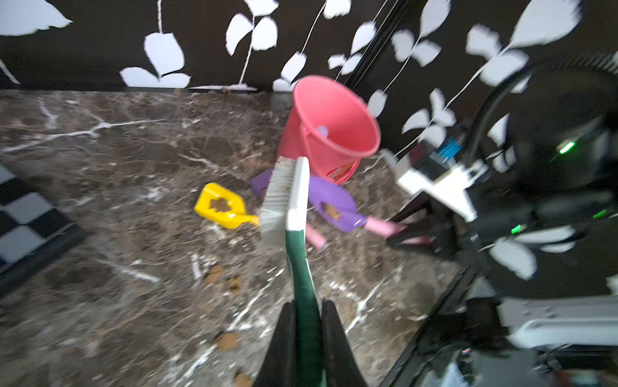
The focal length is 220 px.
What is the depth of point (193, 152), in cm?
46.1
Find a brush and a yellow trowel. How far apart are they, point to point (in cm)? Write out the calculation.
Brush: at (284, 207), depth ≈ 13.3 cm
Yellow trowel: at (220, 204), depth ≈ 41.3 cm
Difference in the image plane ≈ 14.9 cm
Depth difference = 41.3 - 13.3 = 28.0 cm
Distance = √(difference in the image plane² + depth difference²) = √(14.9² + 28.0²) = 31.7 cm
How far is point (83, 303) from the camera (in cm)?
27.9
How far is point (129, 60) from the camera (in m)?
0.453
